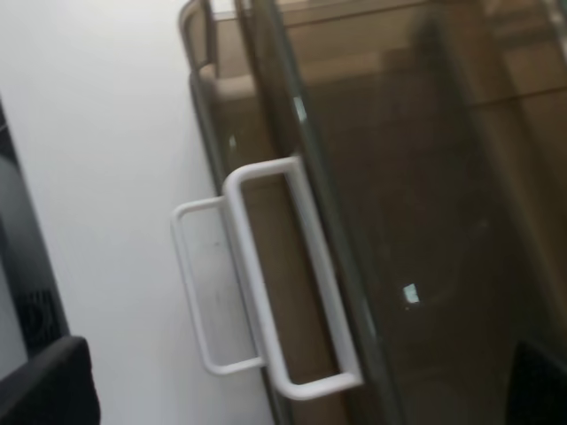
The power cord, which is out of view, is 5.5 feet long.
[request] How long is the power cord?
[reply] The power cord is 5.5 feet long.
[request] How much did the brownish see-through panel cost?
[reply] Can't tell from the photo
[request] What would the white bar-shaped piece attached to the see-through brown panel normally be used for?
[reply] Pulling or sliding it open
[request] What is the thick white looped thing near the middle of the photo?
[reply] A handle
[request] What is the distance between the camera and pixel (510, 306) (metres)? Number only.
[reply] 0.385
